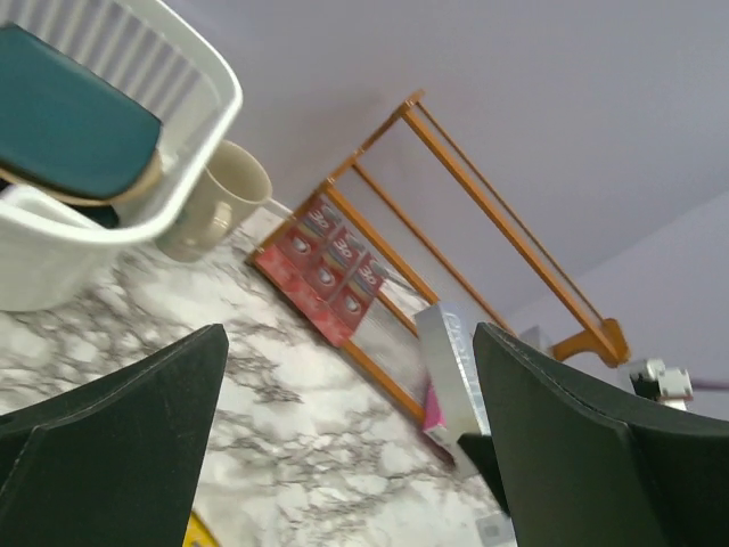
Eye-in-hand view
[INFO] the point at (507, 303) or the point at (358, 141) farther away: point at (507, 303)
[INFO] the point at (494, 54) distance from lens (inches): 24
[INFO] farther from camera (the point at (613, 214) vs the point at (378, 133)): point at (613, 214)
